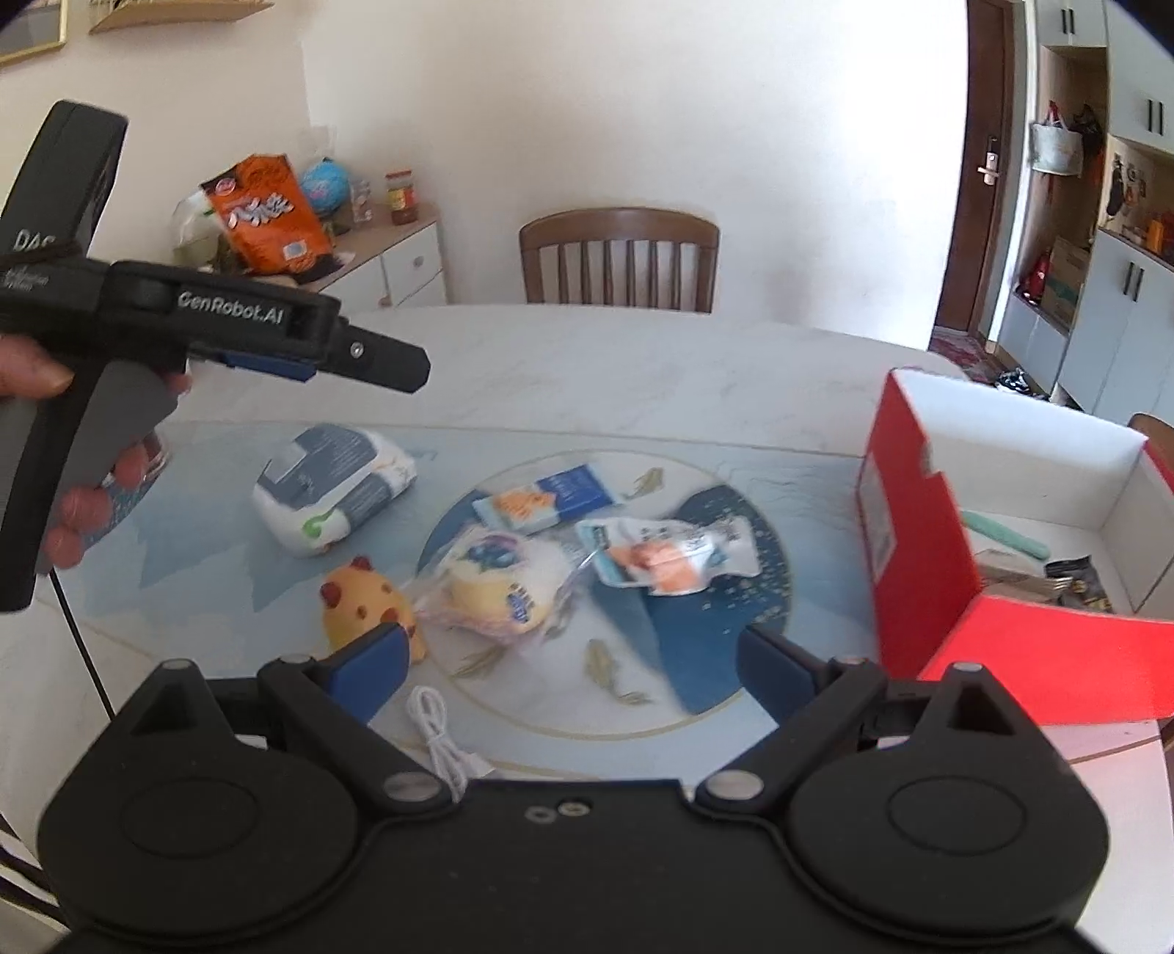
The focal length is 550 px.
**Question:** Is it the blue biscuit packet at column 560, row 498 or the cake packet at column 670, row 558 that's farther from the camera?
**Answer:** The blue biscuit packet

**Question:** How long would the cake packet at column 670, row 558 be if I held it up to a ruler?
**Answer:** 10.4 centimetres

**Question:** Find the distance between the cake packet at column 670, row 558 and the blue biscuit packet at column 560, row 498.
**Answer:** 9.3 centimetres

